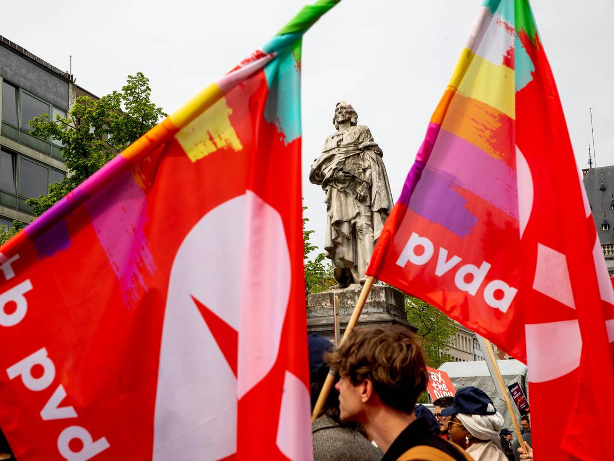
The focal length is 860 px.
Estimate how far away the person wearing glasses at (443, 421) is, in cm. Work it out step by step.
Edge pixels: (448, 396), (444, 438)
Real size ≈ 37.2 cm
Size in pixels = √((448 − 444)² + (438 − 396)²) = 42 px
Distance from the camera = focal length × real size ÷ size in pixels = 860 × 37.2 ÷ 42 = 761.7 cm
